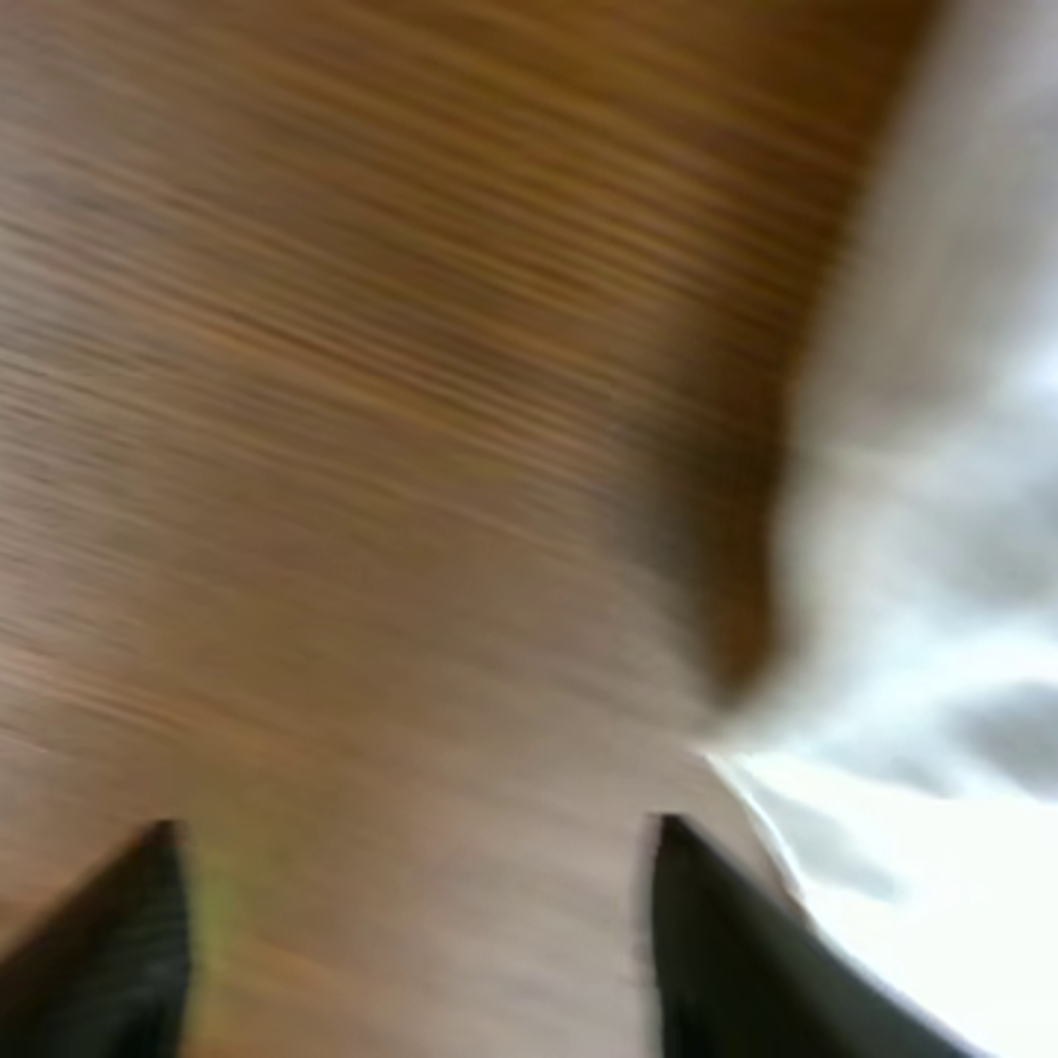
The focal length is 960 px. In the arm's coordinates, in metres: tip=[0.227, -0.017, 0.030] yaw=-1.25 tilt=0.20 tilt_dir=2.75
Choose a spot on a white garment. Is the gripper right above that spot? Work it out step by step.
White garment: at (1041, 753)
Where the gripper would land: (450, 604)
Gap right in the picture ≈ 0.081 m
Gap up in the picture ≈ -0.016 m
Picture right, in the arm's axes = (cos(yaw), sin(yaw)) = (cos(-1.25), sin(-1.25)) = (0.315, -0.949)
Picture up, in the arm's axes = (-sin(yaw), cos(yaw)) = (0.949, 0.315)
Move = gap right · picture right + gap up · picture up = 0.081 · (0.315, -0.949) + (-0.016) · (0.949, 0.315) = (0.010, -0.082) m
New position = tip + move = (0.227, -0.017) + (0.010, -0.082) = (0.237, -0.099) m
Length of the move = √(0.010² + (-0.082)²) = 0.083 m
Lined up (within 0.02 m)? 0.083 ≥ 0.02, so no
